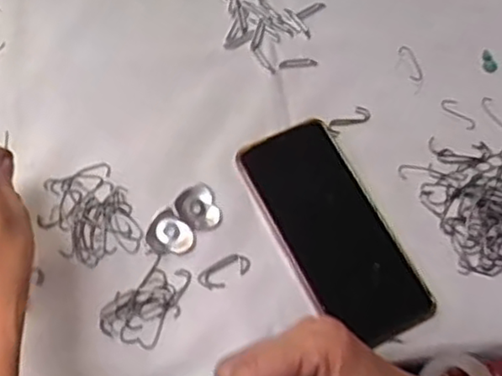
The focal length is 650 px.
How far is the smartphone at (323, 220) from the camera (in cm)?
49.2
